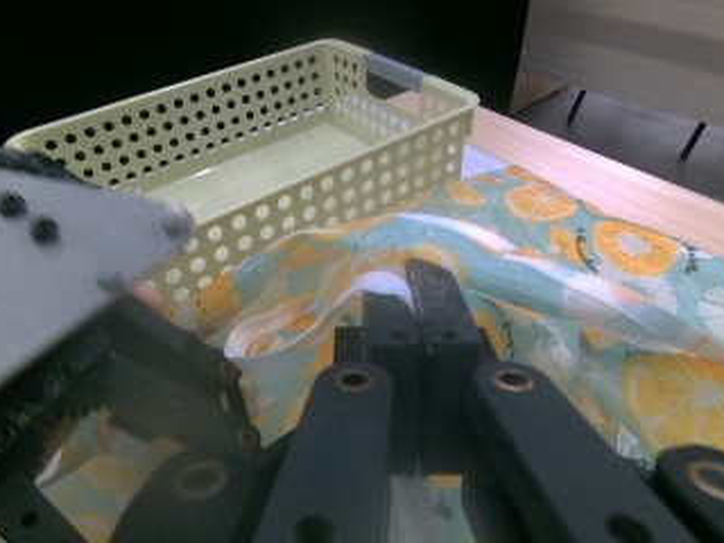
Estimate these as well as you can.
<question>From where the camera stands, is the point at 281,96 or the point at 326,26 closer? Answer in a sentence.</question>
<answer>Between the point at 281,96 and the point at 326,26, the lens is nearest to the point at 281,96.</answer>
<question>Compute the depth of the point at 677,134 in camera coordinates. Answer in a sentence.</question>
<answer>The distance between the lens and the point at 677,134 is 166.6cm.</answer>
<question>Of the point at 580,161 and the point at 573,23, which sits deeper in the scene? Answer in a sentence.</question>
<answer>Of the point at 580,161 and the point at 573,23, the one with the larger depth is the point at 573,23.</answer>
<question>What distance separates the point at 553,247 from the camera? Answer in a sentence.</question>
<answer>Along the camera's viewing axis, the point at 553,247 is 30.4cm out.</answer>
